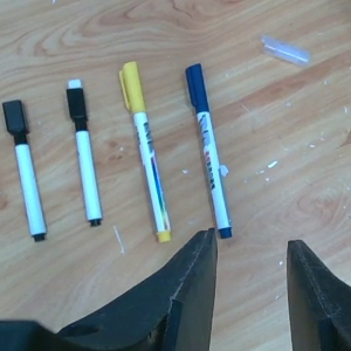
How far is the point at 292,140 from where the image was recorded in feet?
1.21

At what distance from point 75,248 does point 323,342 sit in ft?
0.97

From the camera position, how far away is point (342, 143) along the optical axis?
368mm

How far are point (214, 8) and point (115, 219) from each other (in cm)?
19.5

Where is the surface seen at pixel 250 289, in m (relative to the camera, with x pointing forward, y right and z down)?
(0.340, 0.057, 0.086)

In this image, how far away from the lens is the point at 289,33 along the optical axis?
0.39 m

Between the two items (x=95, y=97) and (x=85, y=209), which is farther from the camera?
(x=95, y=97)

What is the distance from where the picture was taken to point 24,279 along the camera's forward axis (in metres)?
0.34

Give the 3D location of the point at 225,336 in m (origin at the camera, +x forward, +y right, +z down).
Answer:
(0.333, 0.037, 0.119)

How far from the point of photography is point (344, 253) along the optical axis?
1.141 ft

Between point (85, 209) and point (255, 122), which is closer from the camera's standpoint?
point (85, 209)

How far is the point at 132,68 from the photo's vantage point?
36.5 centimetres

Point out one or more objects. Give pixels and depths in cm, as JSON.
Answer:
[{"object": "blue-capped pen", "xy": [206, 150], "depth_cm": 35.5}]

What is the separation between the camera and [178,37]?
0.38 metres

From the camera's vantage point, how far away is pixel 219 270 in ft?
1.13

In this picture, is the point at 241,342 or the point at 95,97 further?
the point at 95,97

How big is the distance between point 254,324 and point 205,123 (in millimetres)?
158

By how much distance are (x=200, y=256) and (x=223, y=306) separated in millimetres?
234
